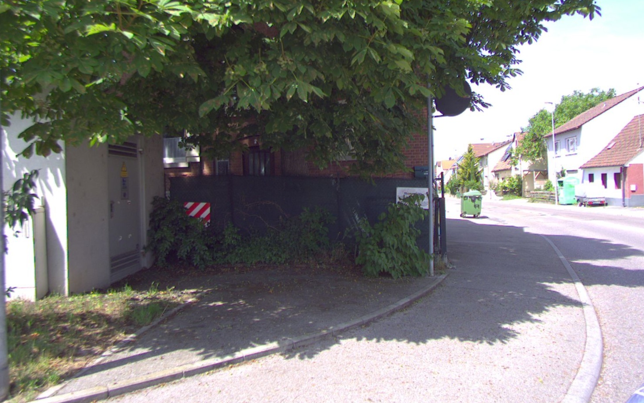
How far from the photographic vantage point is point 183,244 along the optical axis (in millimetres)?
7218

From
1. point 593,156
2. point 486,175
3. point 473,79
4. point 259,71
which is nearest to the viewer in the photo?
point 259,71

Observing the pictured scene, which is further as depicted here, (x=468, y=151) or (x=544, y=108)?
(x=468, y=151)

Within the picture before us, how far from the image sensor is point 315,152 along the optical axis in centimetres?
596

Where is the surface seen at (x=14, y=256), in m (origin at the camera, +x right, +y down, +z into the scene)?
(-3.53, 0.60, 4.83)

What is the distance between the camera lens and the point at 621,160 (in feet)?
100

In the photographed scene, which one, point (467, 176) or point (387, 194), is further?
point (467, 176)

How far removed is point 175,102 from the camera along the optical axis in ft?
15.1

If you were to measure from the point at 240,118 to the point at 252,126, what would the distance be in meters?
2.96

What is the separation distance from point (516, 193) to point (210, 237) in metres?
51.1

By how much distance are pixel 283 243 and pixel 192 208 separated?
182 centimetres

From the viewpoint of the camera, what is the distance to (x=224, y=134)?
858 cm

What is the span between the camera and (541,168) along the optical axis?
47610 mm

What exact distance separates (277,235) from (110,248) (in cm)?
293

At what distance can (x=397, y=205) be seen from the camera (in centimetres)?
680

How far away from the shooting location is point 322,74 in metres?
3.34

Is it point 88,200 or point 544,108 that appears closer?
point 88,200

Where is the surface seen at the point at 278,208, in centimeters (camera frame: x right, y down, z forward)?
(-83, 13, 805)

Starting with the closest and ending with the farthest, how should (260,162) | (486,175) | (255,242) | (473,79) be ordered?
1. (473,79)
2. (255,242)
3. (260,162)
4. (486,175)

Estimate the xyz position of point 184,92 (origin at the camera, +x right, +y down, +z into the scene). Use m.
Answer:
(-1.55, -1.18, 4.75)

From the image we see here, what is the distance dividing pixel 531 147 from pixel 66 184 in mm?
50938

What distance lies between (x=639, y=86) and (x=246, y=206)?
4039 centimetres

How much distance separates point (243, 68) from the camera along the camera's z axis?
3337mm
